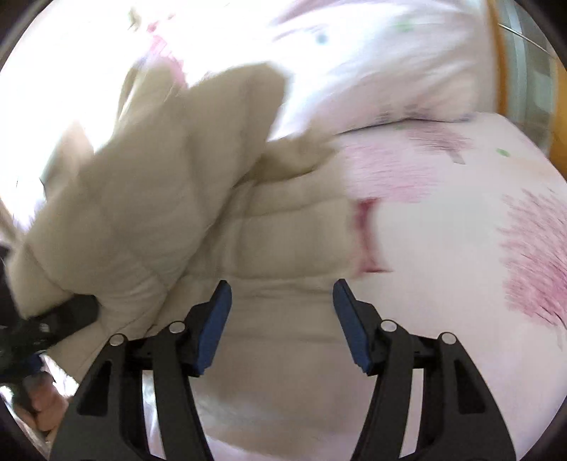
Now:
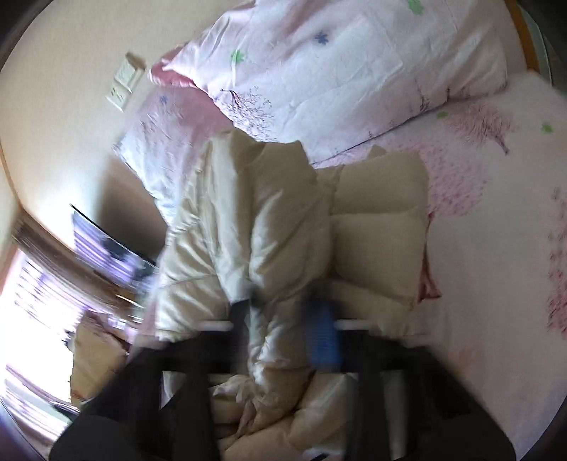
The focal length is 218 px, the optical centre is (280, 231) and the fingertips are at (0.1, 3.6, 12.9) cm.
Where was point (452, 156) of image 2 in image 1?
[406, 158]
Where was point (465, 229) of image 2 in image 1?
[414, 214]
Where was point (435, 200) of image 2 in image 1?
[385, 188]
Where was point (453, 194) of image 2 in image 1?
[404, 185]
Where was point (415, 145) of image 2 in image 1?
[370, 146]
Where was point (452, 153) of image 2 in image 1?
[406, 155]
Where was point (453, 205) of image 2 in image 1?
[403, 194]
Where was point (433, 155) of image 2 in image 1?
[387, 155]
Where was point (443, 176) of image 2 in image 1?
[395, 171]
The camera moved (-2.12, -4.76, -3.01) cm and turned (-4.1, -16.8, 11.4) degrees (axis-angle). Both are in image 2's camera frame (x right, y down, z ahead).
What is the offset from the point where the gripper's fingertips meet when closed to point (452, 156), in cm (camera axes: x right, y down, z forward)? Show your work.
Same point in image 1: (406, 158)
Lens distortion: significant, but it mostly cancels in the depth
Corrected for the turn = (406, 158) rotated by (4.1, 16.8, -11.4) degrees = (493, 80)
Shift in y = 80 - 156 = -76 px
Pixels from centre = 80 - 231 = -151 px
Depth = (focal length × move down - pixels from centre × move ahead) / shift = (218 × (-4.76) - (-151) × (-3.01)) / (-76) = (-1037.68 - 454.51) / (-76) = -1492.19 / (-76) = 19.6 cm
Right of the camera ≈ 21.5 cm
Down from the camera ≈ -9.4 cm
Offset = (right, down, depth) - fingertips = (21.5, -9.4, 19.6) - (0.1, 3.6, 12.9) = (21.4, -13.0, 6.7) cm
Between the fingers? no
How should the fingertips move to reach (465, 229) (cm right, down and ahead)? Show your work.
Same point in image 1: (414, 214)
Lens distortion: too large to triangulate
Estimated depth ≈ 15.8 cm
Right of the camera ≈ 18.3 cm
Down from the camera ≈ -0.2 cm
Offset = (right, down, depth) - fingertips = (18.3, -0.2, 15.8) - (0.1, 3.6, 12.9) = (18.2, -3.8, 2.9) cm
Between the fingers? no
